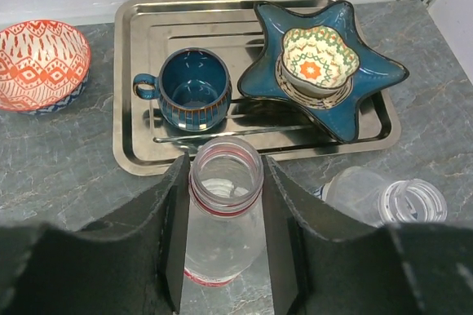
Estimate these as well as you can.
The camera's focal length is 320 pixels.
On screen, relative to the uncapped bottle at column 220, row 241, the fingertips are higher.
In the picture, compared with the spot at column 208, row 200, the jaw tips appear higher.
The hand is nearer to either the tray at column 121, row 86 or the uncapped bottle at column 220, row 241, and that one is the uncapped bottle.
